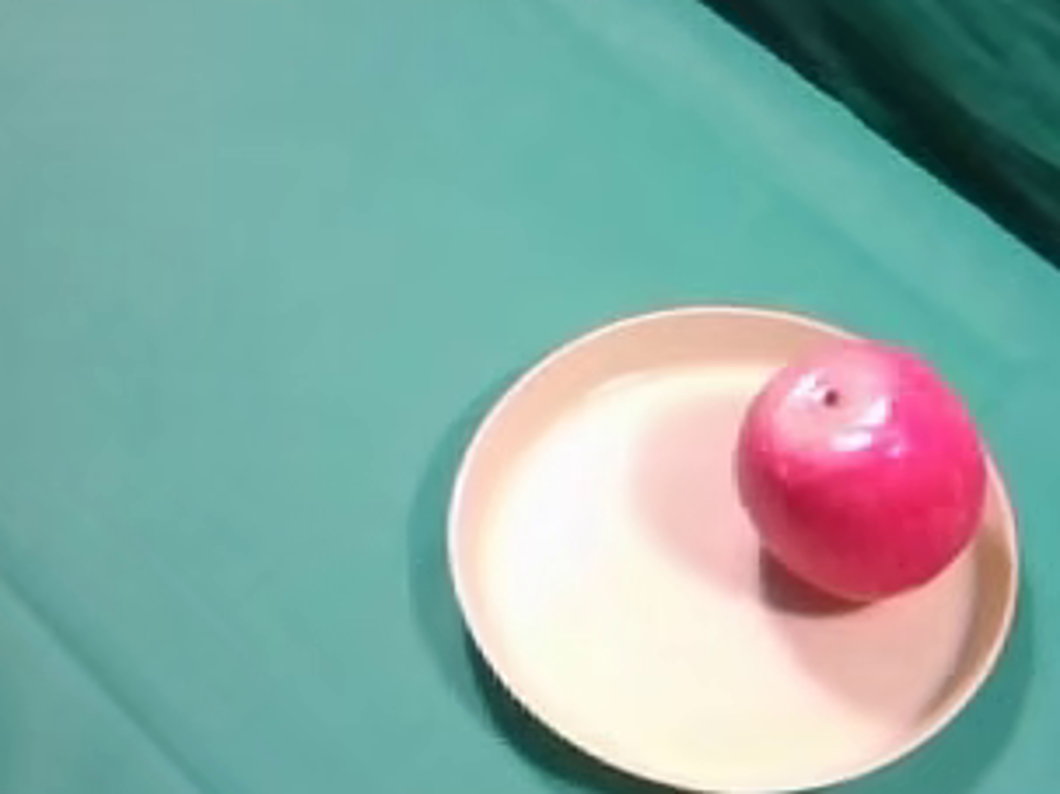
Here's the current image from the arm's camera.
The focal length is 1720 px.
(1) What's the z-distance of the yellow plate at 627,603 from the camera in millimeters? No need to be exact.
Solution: 570
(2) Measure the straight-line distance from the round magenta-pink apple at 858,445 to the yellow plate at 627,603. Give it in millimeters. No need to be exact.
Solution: 99
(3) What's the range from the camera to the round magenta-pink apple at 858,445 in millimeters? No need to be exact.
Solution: 524
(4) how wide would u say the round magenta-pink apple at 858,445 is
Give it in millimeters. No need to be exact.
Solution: 75
